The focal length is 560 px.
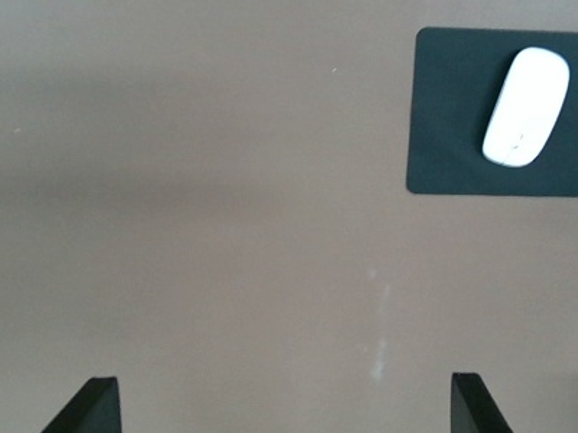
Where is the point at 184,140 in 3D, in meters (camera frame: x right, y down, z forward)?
(-0.101, -0.074, 0.544)

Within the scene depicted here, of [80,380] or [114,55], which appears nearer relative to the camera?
[114,55]

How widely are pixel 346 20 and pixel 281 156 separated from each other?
0.142 metres

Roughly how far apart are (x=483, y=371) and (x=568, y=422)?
12.9 cm

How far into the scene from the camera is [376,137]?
0.536m

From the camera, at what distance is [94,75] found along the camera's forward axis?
52.5 cm

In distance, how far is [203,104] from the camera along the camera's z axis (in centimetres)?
53.1

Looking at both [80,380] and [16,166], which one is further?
[80,380]

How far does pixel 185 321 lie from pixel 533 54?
441mm

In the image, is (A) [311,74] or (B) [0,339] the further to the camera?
(B) [0,339]

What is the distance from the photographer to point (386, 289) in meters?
0.594

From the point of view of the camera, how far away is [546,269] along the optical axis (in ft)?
1.904

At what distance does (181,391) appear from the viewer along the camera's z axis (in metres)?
0.648

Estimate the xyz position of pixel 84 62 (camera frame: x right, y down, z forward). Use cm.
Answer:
(-18.9, -14.3, 52.1)

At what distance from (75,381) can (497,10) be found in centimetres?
58.6

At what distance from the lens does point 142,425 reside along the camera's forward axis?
2.184 feet

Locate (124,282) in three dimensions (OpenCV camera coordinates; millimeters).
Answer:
(-170, 67, 601)

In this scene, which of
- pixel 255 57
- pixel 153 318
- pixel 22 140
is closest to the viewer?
pixel 255 57

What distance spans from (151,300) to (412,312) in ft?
0.912

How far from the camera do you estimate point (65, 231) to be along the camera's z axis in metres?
0.583

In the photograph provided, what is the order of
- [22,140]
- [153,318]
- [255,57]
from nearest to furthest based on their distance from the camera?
[255,57]
[22,140]
[153,318]

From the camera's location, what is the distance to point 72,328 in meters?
0.623

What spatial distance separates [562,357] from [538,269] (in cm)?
11.6
